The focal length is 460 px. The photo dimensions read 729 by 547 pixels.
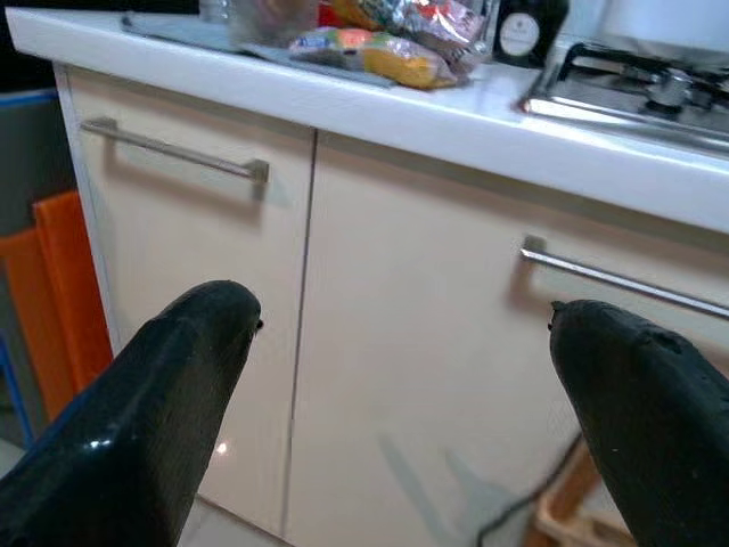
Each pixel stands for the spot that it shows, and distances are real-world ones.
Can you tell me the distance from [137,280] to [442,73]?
16.86 inches

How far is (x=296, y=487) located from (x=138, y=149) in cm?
48.1

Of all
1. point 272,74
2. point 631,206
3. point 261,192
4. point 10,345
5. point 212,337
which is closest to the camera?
point 212,337

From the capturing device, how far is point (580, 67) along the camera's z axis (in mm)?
522

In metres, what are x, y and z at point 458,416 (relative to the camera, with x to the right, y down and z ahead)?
(0.092, 0.149, 0.455)

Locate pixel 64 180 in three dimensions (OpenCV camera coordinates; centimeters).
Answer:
(-35.9, -10.2, 54.4)

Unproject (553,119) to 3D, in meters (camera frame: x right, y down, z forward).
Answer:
(0.137, -0.108, 0.336)

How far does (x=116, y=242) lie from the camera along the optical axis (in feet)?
1.790

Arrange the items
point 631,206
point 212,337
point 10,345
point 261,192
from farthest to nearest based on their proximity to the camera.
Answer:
point 10,345, point 261,192, point 631,206, point 212,337

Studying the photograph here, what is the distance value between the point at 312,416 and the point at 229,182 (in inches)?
11.48

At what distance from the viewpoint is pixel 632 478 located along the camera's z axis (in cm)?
7.5

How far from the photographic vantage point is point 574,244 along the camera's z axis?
1.105 feet

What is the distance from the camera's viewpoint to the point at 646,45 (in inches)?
21.41

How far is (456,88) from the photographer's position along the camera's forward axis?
0.397 metres

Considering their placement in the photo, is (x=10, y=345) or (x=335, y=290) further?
(x=10, y=345)

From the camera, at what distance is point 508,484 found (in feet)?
1.537

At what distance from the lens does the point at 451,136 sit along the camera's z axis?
331mm

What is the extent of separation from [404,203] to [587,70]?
0.305 metres

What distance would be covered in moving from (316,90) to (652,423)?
0.343m

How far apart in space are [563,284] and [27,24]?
545 millimetres

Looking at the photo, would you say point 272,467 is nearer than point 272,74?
No

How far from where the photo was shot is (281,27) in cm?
40.9

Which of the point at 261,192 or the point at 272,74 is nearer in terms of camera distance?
the point at 272,74
